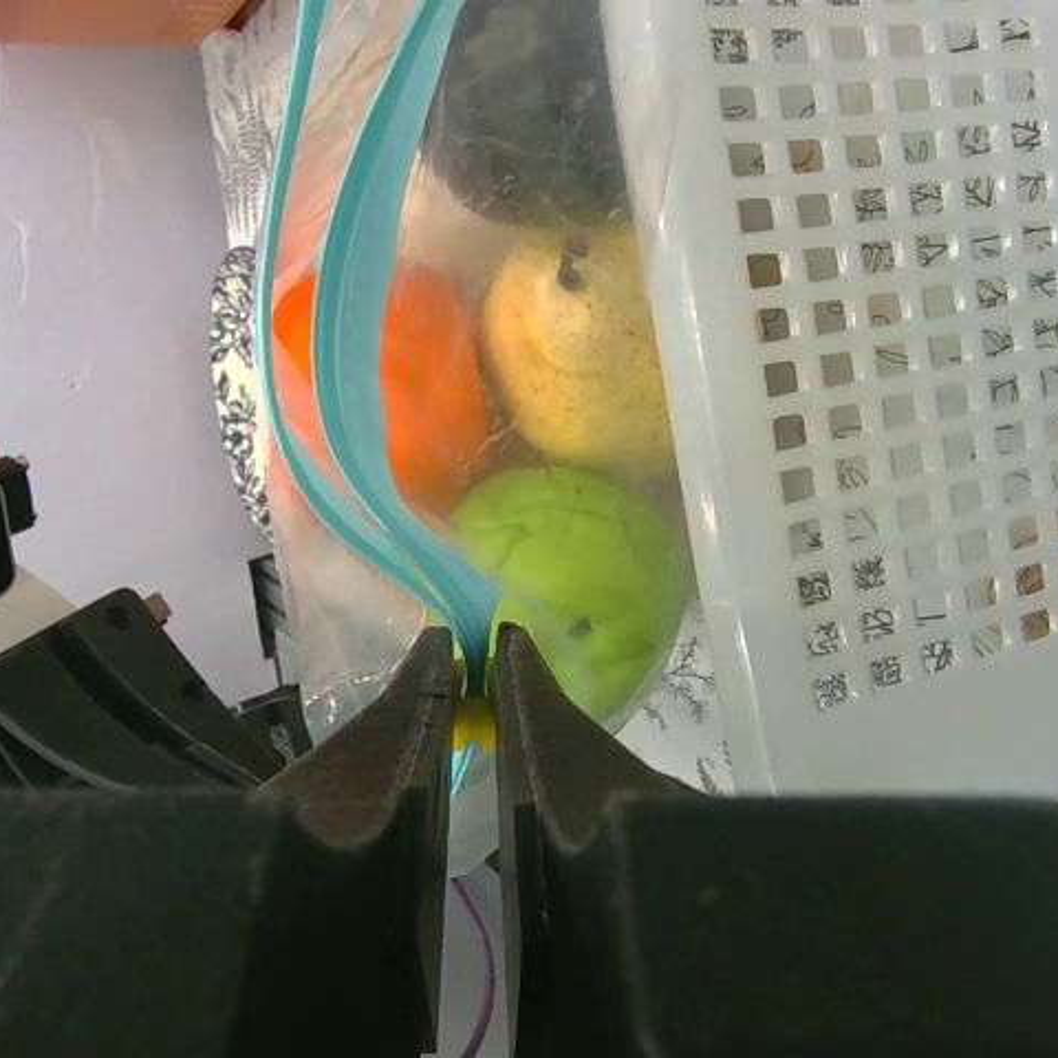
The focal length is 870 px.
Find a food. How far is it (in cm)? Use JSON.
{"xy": [565, 325], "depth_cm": 17.6}
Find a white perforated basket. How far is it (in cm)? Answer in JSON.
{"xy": [913, 208], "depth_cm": 17.5}
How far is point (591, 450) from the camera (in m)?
0.180
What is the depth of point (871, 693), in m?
0.174
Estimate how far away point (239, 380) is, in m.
0.682
